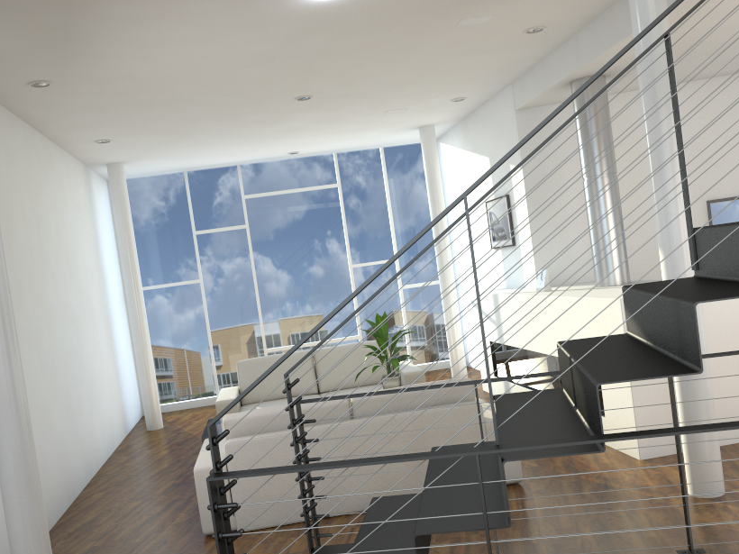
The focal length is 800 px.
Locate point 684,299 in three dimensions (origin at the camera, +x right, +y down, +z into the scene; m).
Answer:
(0.78, 0.06, 2.01)

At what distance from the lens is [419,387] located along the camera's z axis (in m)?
3.00

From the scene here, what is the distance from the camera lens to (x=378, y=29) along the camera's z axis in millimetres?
4217

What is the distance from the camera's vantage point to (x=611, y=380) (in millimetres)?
1953

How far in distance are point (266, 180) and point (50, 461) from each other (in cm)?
438

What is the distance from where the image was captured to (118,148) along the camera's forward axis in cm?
639

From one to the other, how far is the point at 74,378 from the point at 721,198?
479 centimetres

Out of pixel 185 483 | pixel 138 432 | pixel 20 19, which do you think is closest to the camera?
pixel 20 19

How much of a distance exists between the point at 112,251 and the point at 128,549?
4.40 meters

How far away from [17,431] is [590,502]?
2456 mm

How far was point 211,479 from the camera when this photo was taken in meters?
2.01

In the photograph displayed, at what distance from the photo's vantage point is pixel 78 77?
4.29m

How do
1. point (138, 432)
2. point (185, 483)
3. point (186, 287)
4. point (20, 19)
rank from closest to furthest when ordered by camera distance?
point (20, 19) → point (185, 483) → point (138, 432) → point (186, 287)

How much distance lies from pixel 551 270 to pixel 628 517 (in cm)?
300

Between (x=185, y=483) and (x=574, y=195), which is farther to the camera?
(x=574, y=195)

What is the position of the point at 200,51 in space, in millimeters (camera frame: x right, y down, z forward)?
(-873, -1161, 4144)

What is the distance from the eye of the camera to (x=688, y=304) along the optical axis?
196cm

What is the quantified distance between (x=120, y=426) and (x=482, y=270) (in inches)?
139

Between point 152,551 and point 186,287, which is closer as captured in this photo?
point 152,551

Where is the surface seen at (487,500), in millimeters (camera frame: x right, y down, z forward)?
(326, 620, 2205)

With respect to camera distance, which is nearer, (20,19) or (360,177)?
(20,19)

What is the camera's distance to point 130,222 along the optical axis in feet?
23.2

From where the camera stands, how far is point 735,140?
5.93 meters
